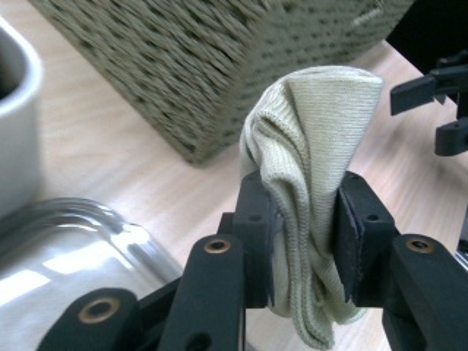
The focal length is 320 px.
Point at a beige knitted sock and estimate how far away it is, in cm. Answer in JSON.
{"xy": [307, 120], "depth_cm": 8.9}
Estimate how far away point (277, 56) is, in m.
0.174
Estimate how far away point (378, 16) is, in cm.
30.9
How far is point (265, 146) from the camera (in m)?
0.089
